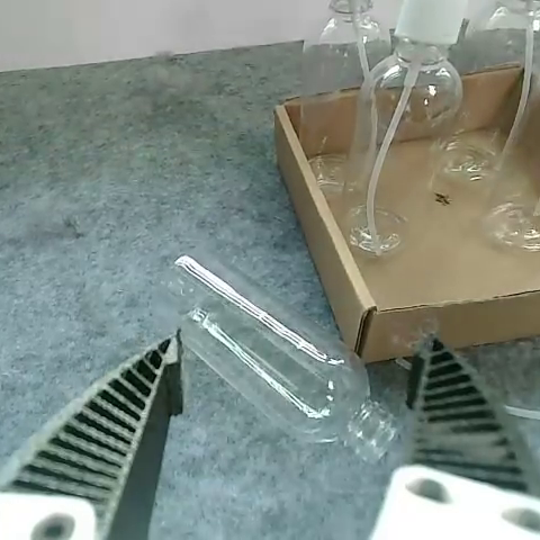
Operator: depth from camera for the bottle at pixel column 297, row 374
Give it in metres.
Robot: Maybe 0.225 m.
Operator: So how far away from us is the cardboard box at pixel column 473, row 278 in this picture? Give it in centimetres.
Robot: 24.9 cm or so.
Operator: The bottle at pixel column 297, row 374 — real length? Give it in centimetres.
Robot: around 12.2 cm
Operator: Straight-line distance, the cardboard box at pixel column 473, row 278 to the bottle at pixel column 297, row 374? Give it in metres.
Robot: ~0.102 m
